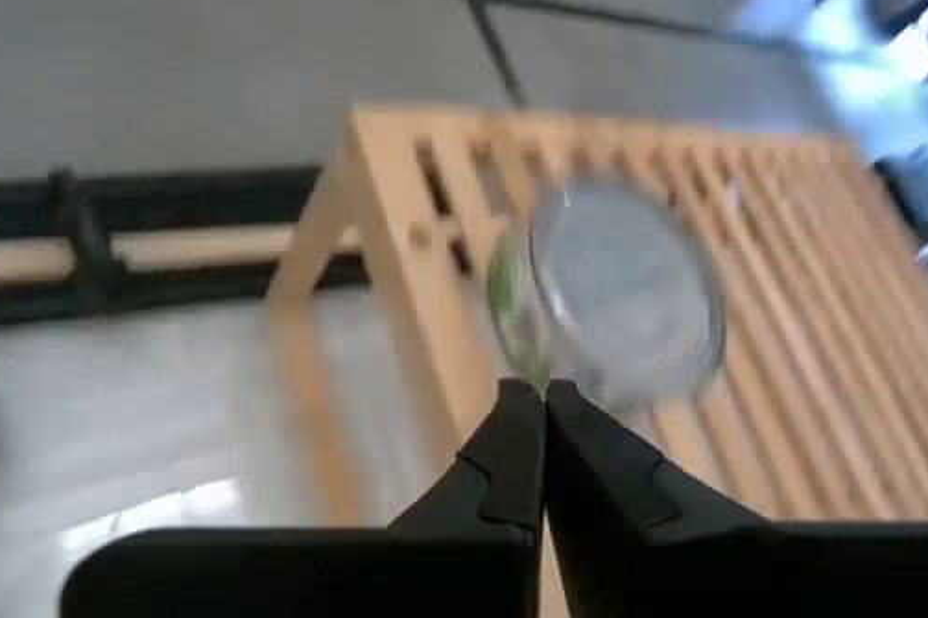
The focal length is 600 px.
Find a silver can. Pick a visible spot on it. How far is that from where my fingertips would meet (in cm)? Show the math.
Where the fingertips would meet: pixel (536, 412), depth: about 11.0 cm
Silver can: pixel (606, 292), depth: about 19.9 cm
Forward = object depth - fingertip depth = 19.9 - 11.0 = 8.9 cm
Right of the fingertips: about 3.1 cm
Down from the fingertips: about -2.4 cm
Distance = sqrt(forward^2 + right^2 + down^2) = sqrt(8.9^2 + 3.1^2 + (-2.4)^2) = 9.7 cm
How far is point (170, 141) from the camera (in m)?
1.08
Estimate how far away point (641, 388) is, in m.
0.19
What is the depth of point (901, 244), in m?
0.41
